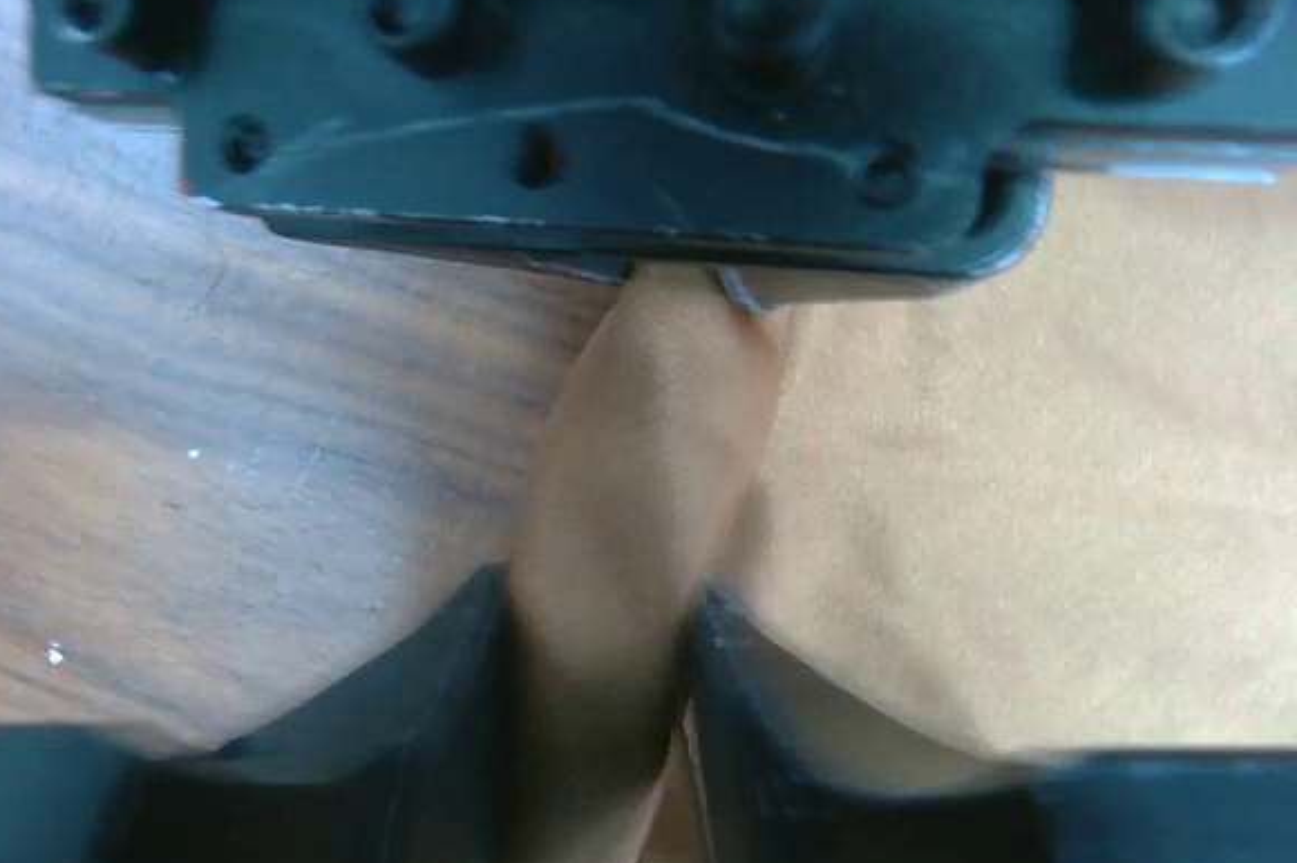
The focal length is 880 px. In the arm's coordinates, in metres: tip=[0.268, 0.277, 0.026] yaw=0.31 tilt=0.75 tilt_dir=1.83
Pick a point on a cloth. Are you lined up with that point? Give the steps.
Cloth: at (1000, 499)
Spot straight below the gripper: (591, 584)
Error right in the image: about 0.077 m
Error up in the image: about 0.012 m
Image right, in the arm's axes = (cos(yaw), sin(yaw)) = (cos(0.31), sin(0.31)) = (0.952, 0.305)
Image up, in the arm's axes = (-sin(yaw), cos(yaw)) = (-0.305, 0.952)
Move = error right * image right + error up * image up = 0.077 * (0.952, 0.305) + 0.012 * (-0.305, 0.952) = (0.070, 0.035) m
Target = tip + move = (0.268, 0.277) + (0.070, 0.035) = (0.338, 0.312) m
Length of the move = sqrt(0.070^2 + 0.035^2) = 0.078 m
Lined up (within 0.02 m)? 0.078 >= 0.02, so no
